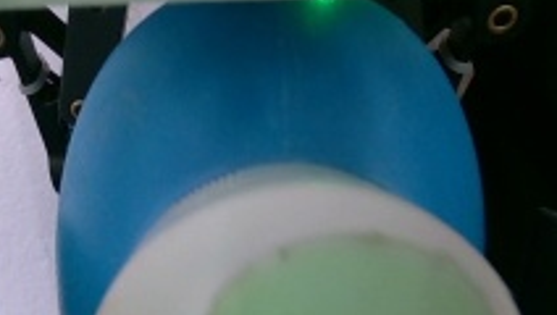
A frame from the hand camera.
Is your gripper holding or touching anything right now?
I can't tell for sure, but a large rounded object with a pale round end is right in front of the camera, between the dark gripper parts.
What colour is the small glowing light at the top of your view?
The small glowing light is green.
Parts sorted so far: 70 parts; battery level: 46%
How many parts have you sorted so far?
70 parts
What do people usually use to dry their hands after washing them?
A towel
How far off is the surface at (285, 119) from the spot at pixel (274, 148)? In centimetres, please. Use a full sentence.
Measured in 3D, the distance from the spot at pixel (274, 148) to the surface at (285, 119) is 0.4 centimeters.
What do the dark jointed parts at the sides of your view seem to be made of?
They seem to be made of black plastic or dark-coated metal, with brass-coloured rings at some of the joints.
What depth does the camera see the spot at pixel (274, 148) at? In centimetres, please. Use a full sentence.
The depth of the spot at pixel (274, 148) is 7.1 centimeters.
